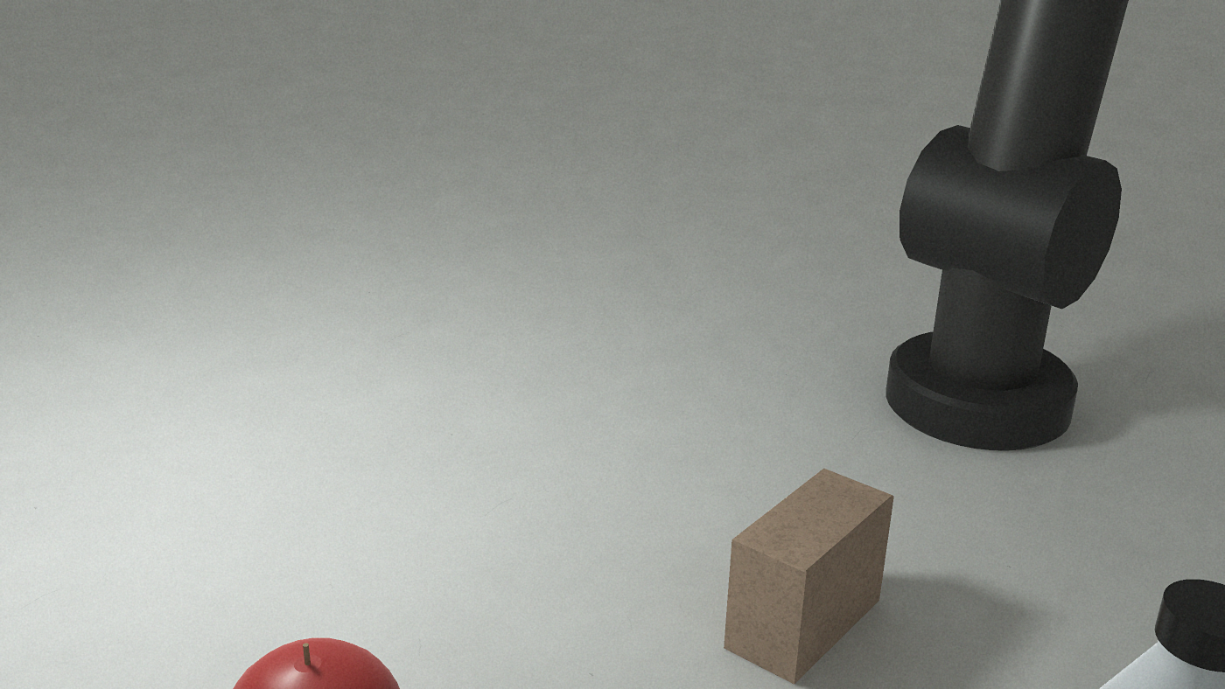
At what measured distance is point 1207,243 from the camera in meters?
1.248

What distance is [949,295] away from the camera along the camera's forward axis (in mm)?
867

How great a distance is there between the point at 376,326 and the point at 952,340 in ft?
1.519

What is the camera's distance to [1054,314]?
42.53 inches

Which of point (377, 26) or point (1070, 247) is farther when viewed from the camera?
point (377, 26)

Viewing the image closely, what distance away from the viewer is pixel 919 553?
2.465 feet

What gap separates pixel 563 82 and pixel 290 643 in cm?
134.5

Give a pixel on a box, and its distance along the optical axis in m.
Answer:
(806, 573), 0.611 m

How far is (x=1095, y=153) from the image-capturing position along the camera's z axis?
1.528 meters

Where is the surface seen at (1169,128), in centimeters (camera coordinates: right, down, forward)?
(73.8, -28.6, 163.8)

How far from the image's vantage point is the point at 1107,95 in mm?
1794

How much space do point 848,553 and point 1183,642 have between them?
0.886ft

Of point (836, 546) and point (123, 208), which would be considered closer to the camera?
point (836, 546)

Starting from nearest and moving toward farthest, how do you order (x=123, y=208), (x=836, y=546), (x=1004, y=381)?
(x=836, y=546) → (x=1004, y=381) → (x=123, y=208)

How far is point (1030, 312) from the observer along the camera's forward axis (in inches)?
33.40

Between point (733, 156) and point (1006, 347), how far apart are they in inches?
26.70

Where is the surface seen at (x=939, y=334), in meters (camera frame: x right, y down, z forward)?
(0.235, -0.007, 0.887)

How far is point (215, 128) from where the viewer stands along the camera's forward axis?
1.548m
